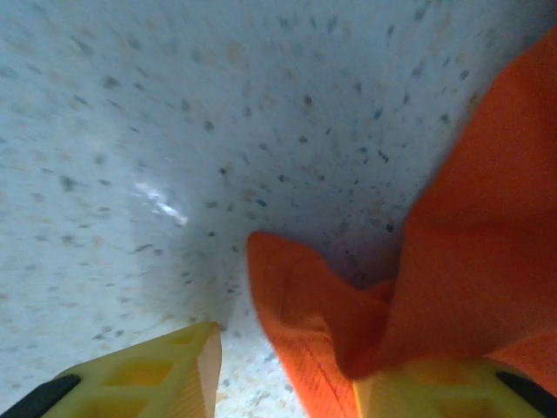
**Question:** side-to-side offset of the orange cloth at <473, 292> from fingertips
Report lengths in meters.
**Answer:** 0.038 m to the right

